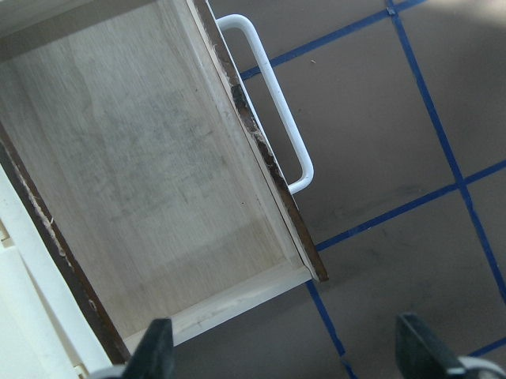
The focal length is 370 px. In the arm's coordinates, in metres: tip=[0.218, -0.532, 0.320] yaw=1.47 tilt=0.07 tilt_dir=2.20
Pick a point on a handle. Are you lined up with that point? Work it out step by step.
Handle: at (231, 21)
Where the gripper would land: (258, 238)
Gap right in the picture ≈ -0.019 m
Gap up in the picture ≈ 0.192 m
Picture right, in the arm's axes = (cos(yaw), sin(yaw)) = (cos(1.47), sin(1.47)) = (0.101, 0.995)
Picture up, in the arm's axes = (-sin(yaw), cos(yaw)) = (-0.995, 0.101)
Move = gap right × picture right + gap up × picture up = -0.019 × (0.101, 0.995) + 0.192 × (-0.995, 0.101) = (-0.193, 0.000) m
Target = tip + move = (0.218, -0.532) + (-0.193, 0.000) = (0.025, -0.532) m
Length of the move = √((-0.193)² + 0.000²) = 0.193 m
Lined up (within 0.02 m)? 0.193 ≥ 0.02, so no
